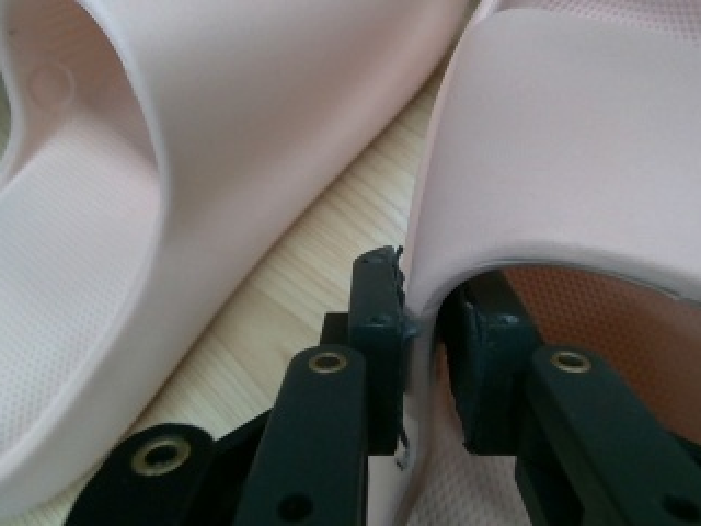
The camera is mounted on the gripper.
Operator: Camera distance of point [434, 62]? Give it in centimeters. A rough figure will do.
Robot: Estimated at 17 centimeters.
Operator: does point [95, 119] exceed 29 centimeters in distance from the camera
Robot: no
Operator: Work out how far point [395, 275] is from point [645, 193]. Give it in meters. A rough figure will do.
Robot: My estimate is 0.05 meters.
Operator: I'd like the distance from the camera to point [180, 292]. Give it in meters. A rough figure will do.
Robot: That's 0.15 meters.
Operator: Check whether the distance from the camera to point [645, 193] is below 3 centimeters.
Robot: no
